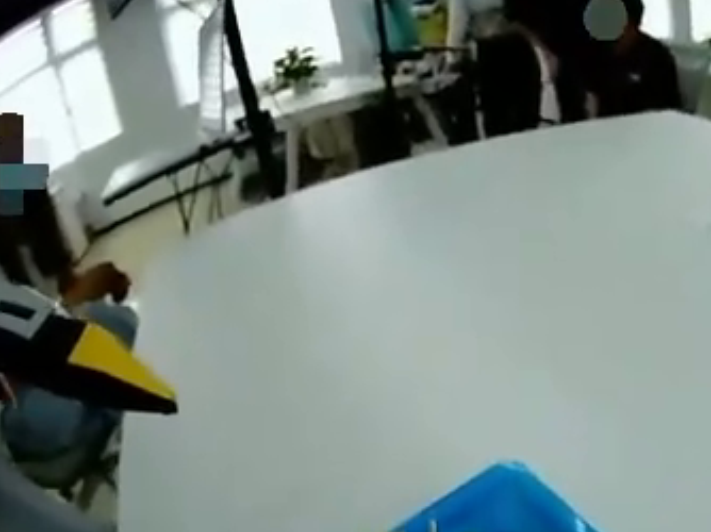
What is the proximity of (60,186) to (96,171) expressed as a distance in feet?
1.35

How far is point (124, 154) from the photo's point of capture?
147.05 inches

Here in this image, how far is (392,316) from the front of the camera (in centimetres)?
36.3

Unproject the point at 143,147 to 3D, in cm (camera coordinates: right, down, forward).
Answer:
(-197.9, -112.1, 376.3)

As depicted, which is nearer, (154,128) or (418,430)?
(418,430)

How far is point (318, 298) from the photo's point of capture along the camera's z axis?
41.3 cm

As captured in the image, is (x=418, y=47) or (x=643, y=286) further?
(x=418, y=47)

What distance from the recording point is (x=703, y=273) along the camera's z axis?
31.1 centimetres

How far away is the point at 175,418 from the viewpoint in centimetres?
31.3

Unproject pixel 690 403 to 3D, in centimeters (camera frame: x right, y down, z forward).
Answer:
(20.1, 7.9, 20.7)

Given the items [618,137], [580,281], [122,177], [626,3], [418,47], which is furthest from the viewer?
[418,47]

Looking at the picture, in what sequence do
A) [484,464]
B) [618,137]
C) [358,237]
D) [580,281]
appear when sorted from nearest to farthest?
[484,464] < [580,281] < [358,237] < [618,137]

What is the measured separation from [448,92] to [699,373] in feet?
7.40

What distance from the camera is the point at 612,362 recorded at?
257 millimetres

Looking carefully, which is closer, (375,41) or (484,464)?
(484,464)

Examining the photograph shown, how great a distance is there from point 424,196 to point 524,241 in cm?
19.0

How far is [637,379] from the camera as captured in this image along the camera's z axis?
237 mm

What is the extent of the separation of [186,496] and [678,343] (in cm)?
34.8

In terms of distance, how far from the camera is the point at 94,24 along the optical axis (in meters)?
3.19

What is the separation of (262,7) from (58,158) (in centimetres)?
231.8

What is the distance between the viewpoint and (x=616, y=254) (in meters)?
0.37

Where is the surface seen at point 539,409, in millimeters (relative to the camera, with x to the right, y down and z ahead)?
(109, 85, 242)

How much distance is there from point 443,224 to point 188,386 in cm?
31.6
